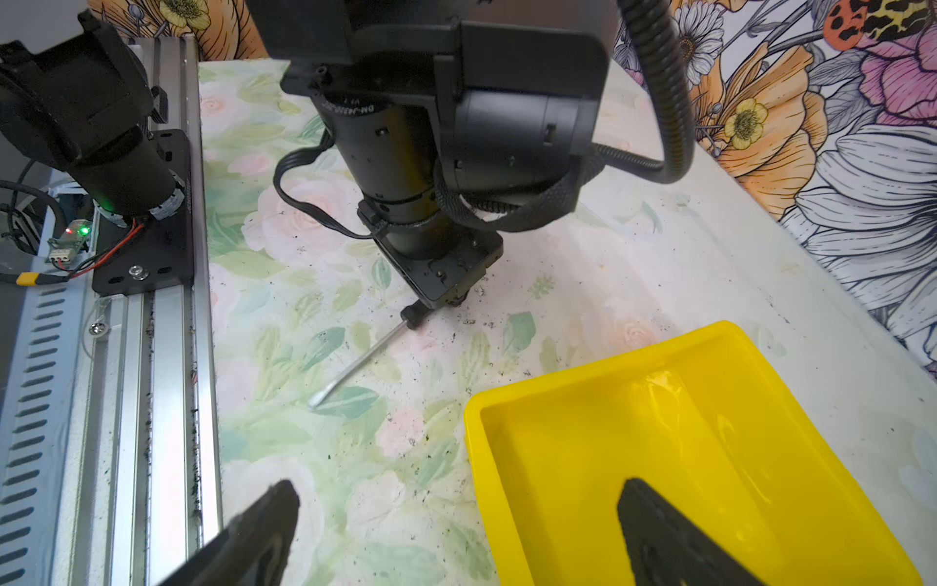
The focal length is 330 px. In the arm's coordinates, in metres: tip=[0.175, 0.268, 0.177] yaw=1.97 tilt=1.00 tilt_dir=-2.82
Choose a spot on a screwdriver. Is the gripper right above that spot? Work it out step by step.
Screwdriver: at (415, 312)
Where the gripper would land: (426, 506)
Gap right in the picture: about -0.018 m
Gap up in the picture: about 0.142 m
Picture right, in the arm's axes = (cos(yaw), sin(yaw)) = (cos(1.97), sin(1.97)) = (-0.389, 0.921)
Picture up, in the arm's axes = (-sin(yaw), cos(yaw)) = (-0.921, -0.389)
Move = gap right * picture right + gap up * picture up = -0.018 * (-0.389, 0.921) + 0.142 * (-0.921, -0.389) = (-0.124, -0.072) m
Goal = tip + move = (0.175, 0.268) + (-0.124, -0.072) = (0.051, 0.196) m
Distance to move = sqrt((-0.124)^2 + (-0.072)^2) = 0.143 m
Lined up (within 0.02 m)? 0.143 >= 0.02, so no
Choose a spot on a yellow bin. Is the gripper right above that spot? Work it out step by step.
Yellow bin: at (681, 413)
Where the gripper would land: (426, 506)
Gap right in the picture: about 0.230 m
Gap up in the picture: about 0.068 m
Picture right, in the arm's axes = (cos(yaw), sin(yaw)) = (cos(1.97), sin(1.97)) = (-0.389, 0.921)
Picture up, in the arm's axes = (-sin(yaw), cos(yaw)) = (-0.921, -0.389)
Move = gap right * picture right + gap up * picture up = 0.230 * (-0.389, 0.921) + 0.068 * (-0.921, -0.389) = (-0.152, 0.185) m
Goal = tip + move = (0.175, 0.268) + (-0.152, 0.185) = (0.023, 0.453) m
Distance to move = sqrt((-0.152)^2 + 0.185^2) = 0.239 m
Lined up (within 0.02 m)? 0.239 >= 0.02, so no
